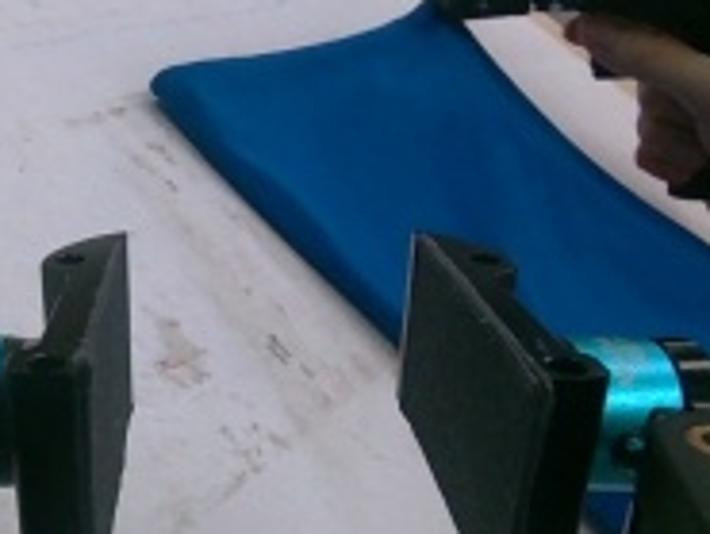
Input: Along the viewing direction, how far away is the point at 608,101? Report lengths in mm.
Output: 517 millimeters
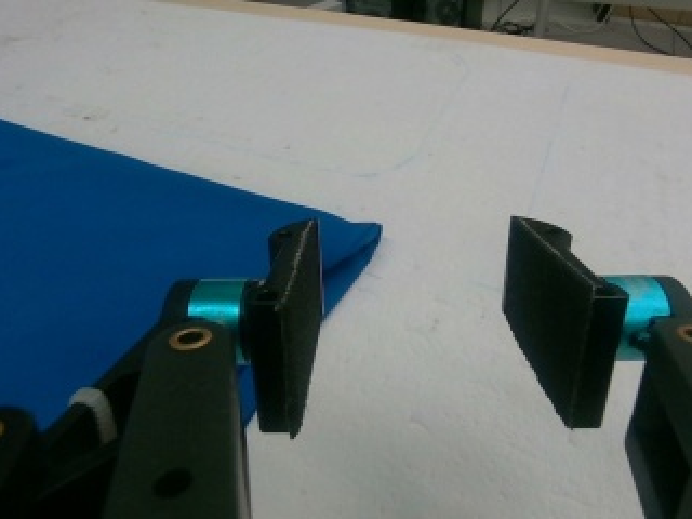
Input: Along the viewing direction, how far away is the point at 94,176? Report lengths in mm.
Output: 278 millimeters
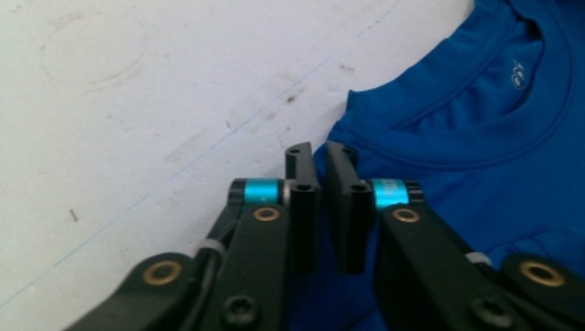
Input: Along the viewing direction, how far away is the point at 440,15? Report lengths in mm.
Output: 162 millimeters
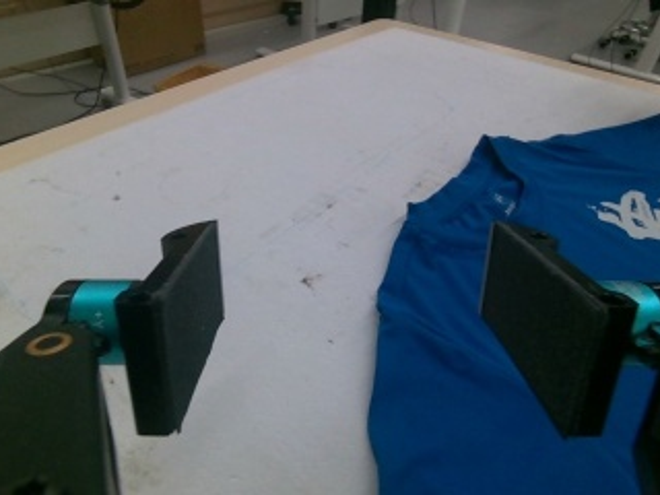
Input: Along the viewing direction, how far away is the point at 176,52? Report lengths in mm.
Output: 2290 millimeters
